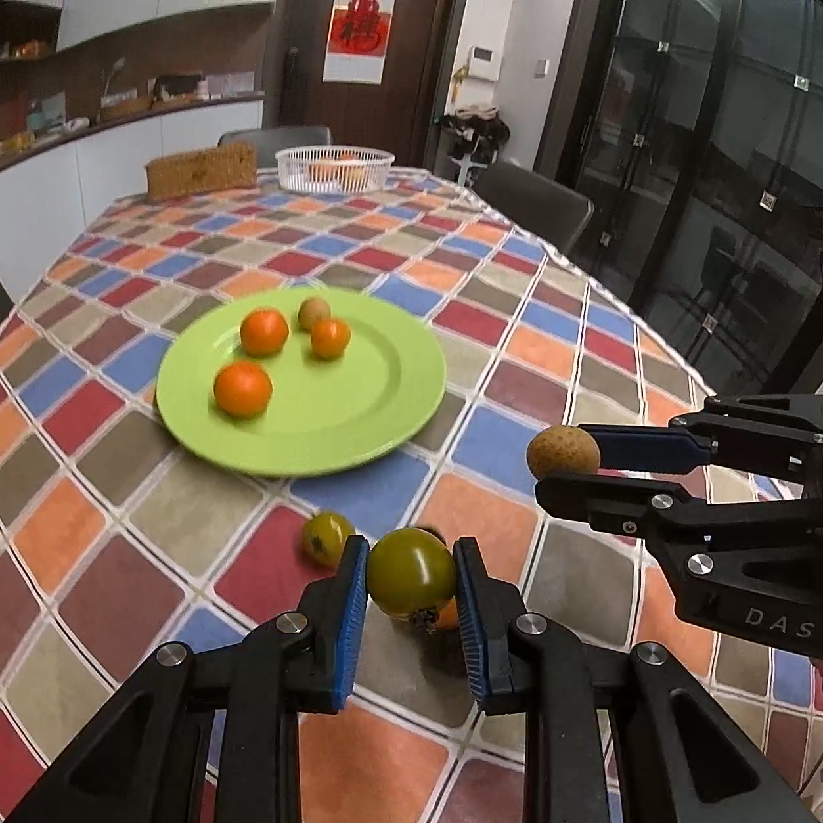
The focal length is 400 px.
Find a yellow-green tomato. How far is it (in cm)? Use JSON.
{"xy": [413, 578], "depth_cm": 10.7}
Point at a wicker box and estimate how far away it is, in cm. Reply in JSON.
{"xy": [230, 167], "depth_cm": 66.4}
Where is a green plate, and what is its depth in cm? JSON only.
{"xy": [333, 416], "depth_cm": 27.7}
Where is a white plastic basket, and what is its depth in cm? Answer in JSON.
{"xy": [318, 169], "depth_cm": 66.7}
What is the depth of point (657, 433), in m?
0.136
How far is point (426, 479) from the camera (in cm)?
25.8
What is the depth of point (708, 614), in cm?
7.2
